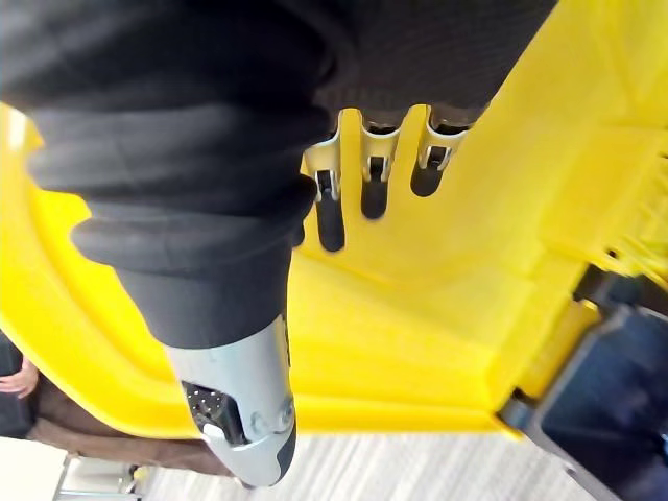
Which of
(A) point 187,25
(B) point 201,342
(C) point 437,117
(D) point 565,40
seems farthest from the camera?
(D) point 565,40

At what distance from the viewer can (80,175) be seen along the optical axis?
0.05 m

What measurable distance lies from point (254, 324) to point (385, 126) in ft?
0.32

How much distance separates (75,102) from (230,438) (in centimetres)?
7.1

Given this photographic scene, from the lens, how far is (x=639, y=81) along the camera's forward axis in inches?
8.14

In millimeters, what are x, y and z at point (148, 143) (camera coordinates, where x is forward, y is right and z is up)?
(45, -25, 17)

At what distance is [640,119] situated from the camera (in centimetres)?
20.9

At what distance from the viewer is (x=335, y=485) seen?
0.85 metres

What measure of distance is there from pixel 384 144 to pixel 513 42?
0.247ft

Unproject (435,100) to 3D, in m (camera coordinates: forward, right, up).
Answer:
(0.077, 0.027, 0.040)

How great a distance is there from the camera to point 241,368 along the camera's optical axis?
0.219 ft

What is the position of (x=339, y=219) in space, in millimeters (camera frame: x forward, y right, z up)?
(158, 7, 22)

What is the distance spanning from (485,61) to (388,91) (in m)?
0.02

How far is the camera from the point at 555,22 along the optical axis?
0.18m

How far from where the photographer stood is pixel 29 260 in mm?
126

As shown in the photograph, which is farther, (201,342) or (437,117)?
(437,117)

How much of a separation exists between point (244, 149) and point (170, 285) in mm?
28

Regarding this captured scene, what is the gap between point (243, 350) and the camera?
6.5 centimetres

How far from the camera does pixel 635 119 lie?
0.21 m

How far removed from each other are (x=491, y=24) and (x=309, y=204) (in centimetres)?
4.5

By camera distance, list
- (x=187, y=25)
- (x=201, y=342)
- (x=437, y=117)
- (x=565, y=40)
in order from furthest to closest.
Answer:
(x=565, y=40) > (x=437, y=117) > (x=201, y=342) > (x=187, y=25)

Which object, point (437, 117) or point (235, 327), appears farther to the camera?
point (437, 117)

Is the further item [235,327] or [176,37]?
[235,327]
